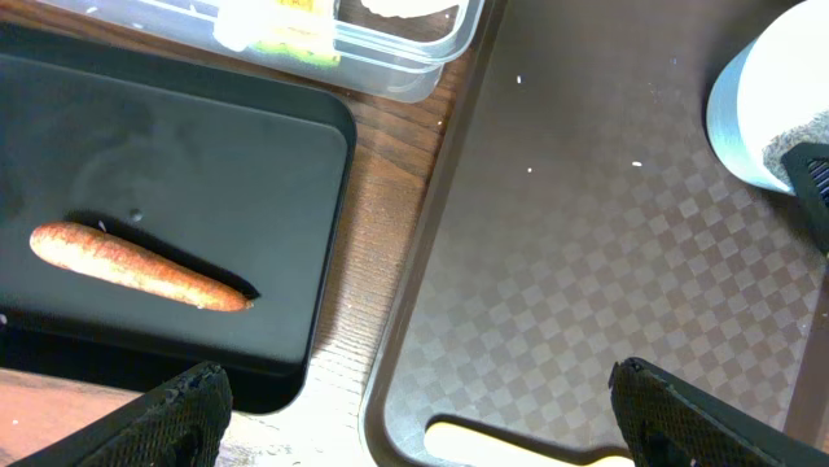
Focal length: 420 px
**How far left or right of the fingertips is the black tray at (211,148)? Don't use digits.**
One hundred thirty-five millimetres to the left

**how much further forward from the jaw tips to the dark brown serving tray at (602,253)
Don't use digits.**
One hundred eighty-one millimetres

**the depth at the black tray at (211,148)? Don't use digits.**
Two hundred seventy-six millimetres

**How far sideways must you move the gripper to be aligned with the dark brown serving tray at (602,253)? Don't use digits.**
One hundred twenty-seven millimetres to the right

